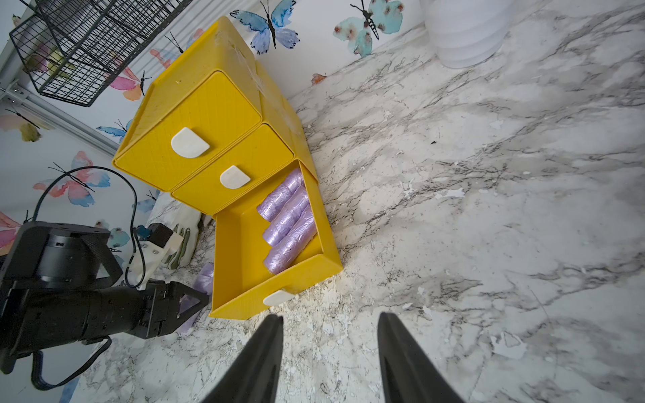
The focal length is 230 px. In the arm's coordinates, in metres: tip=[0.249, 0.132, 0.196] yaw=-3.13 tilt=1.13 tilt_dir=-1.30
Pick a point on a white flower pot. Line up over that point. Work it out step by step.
White flower pot: at (467, 26)
Where the gripper would land: (412, 352)
Error right in the image ≈ 0.157 m
Error up in the image ≈ 0.348 m
Image right, in the arm's axes = (cos(yaw), sin(yaw)) = (cos(-3.13), sin(-3.13)) = (-1.000, -0.012)
Image up, in the arm's axes = (-sin(yaw), cos(yaw)) = (0.012, -1.000)
Move = error right × image right + error up × image up = 0.157 × (-1.000, -0.012) + 0.348 × (0.012, -1.000) = (-0.153, -0.350) m
Target = tip + move = (0.249, 0.132) + (-0.153, -0.350) = (0.096, -0.218) m
Length of the move = √((-0.153)² + (-0.350)²) = 0.382 m
Lined up already (within 0.02 m)? 0.382 ≥ 0.02, so no
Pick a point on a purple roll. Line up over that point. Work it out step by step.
Purple roll: at (283, 254)
Where the gripper would land: (412, 352)
Error right in the image ≈ -0.153 m
Error up in the image ≈ 0.113 m
Image right, in the arm's axes = (cos(yaw), sin(yaw)) = (cos(-3.13), sin(-3.13)) = (-1.000, -0.012)
Image up, in the arm's axes = (-sin(yaw), cos(yaw)) = (0.012, -1.000)
Move = error right × image right + error up × image up = -0.153 × (-1.000, -0.012) + 0.113 × (0.012, -1.000) = (0.154, -0.111) m
Target = tip + move = (0.249, 0.132) + (0.154, -0.111) = (0.403, 0.021) m
Length of the move = √(0.154² + (-0.111)²) = 0.190 m
Lined up already (within 0.02 m)? 0.190 ≥ 0.02, so no
